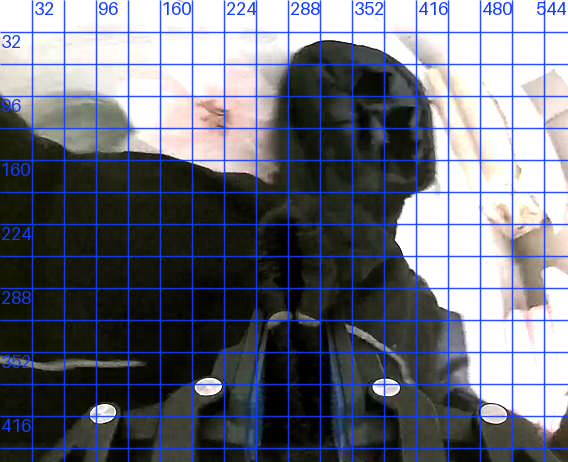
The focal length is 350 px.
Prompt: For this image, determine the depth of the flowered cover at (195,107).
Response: Approx. 30.5 centimeters.

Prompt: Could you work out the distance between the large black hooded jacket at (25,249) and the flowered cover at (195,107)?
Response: Approx. 21.8 centimeters.

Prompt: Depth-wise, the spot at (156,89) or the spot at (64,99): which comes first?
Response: The spot at (64,99).

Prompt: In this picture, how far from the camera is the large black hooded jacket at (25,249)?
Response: Approx. 12.8 centimeters.

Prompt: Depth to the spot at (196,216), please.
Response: Approx. 20.8 centimeters.

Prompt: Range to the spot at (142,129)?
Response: Approx. 26.3 centimeters.

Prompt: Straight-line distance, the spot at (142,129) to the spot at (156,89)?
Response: Approx. 4.9 centimeters.

